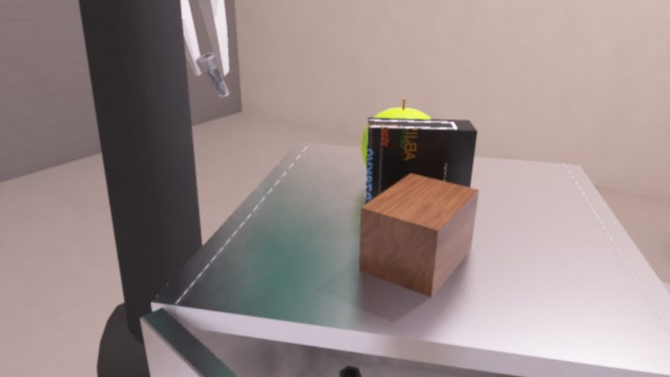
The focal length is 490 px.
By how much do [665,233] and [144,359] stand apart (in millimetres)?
2551

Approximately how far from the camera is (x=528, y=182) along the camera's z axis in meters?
0.47

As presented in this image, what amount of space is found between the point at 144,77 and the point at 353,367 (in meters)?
0.45

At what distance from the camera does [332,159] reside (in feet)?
1.71

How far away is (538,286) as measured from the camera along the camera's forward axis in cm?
31.0

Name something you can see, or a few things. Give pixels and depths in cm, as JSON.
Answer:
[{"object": "nut", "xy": [350, 373], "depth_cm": 65.0}, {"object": "bolt", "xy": [213, 73], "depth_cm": 71.1}, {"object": "block", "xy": [417, 232], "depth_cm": 28.9}, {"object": "box", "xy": [418, 151], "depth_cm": 37.0}]

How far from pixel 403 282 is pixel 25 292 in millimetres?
2009

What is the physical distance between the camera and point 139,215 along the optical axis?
46.0 centimetres

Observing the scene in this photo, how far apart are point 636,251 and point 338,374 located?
42.6cm

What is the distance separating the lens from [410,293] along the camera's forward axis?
30.4 cm

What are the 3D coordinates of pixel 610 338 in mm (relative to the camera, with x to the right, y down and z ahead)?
(152, 83, 265)

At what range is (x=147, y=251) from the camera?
1.554ft

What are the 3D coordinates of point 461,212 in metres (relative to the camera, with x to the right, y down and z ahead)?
(0.082, 0.016, 0.312)

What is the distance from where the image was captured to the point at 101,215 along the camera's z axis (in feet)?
8.08

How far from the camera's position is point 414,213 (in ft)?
0.98
